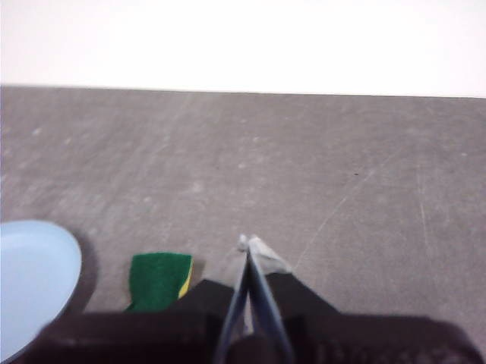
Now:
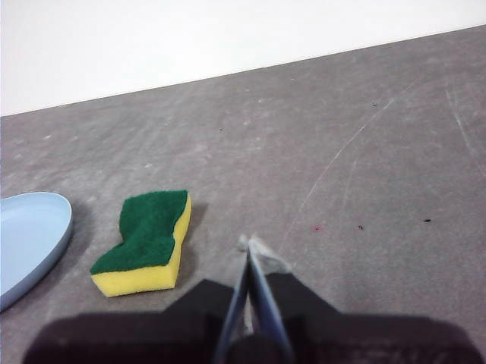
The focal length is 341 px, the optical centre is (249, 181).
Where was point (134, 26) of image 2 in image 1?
[138, 28]
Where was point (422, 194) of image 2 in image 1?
[384, 290]
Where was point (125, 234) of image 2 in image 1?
[134, 295]
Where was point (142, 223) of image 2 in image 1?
[152, 288]
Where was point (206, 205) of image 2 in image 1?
[204, 262]
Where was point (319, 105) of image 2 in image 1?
[308, 161]
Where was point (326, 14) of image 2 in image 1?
[326, 58]
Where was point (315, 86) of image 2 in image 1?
[307, 134]
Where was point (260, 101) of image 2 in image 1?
[255, 139]
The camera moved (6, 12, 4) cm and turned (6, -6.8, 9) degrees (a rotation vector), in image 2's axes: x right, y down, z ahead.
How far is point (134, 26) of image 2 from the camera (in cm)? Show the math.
Same point in image 1: (138, 28)
Lens distortion: small
With the camera's turn undone = (138, 28) rotated by (-6, 6.8, -9) degrees = (166, 88)
Parallax in y = 88 - 26 = 62 px
Pixels from centre = 88 - 181 = -93 px
Depth = (focal length · move down - pixels from centre · move ahead) / parallax = (341 · 12 - (-93) · 4) / 62 = (4092 - (-372)) / 62 = 4464 / 62 = 72.0 cm
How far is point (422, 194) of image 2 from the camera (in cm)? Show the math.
Same point in image 1: (384, 290)
Lens distortion: small
With the camera's turn undone = (384, 290) rotated by (-6, 6.8, -9) degrees = (460, 310)
Parallax in y = 310 - 194 = 116 px
Pixels from centre = 310 - 181 = 129 px
Depth = (focal length · move down - pixels from centre · move ahead) / parallax = (341 · 12 - 129 · 4) / 116 = (4092 - 516) / 116 = 3576 / 116 = 30.8 cm
